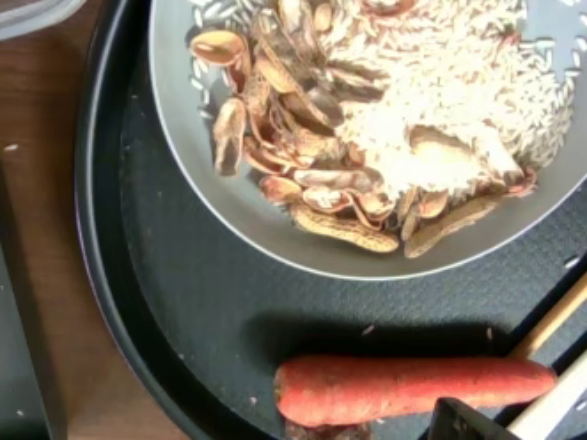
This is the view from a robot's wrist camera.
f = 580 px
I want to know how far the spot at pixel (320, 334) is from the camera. 28.1 centimeters.
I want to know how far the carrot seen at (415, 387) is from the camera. 27.1 centimeters.
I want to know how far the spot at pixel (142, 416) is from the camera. 28.6 centimeters.
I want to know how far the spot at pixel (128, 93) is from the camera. 22.0 centimeters.
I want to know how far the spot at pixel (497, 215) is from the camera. 25.7 centimeters.
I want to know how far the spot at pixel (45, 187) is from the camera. 23.4 centimeters.
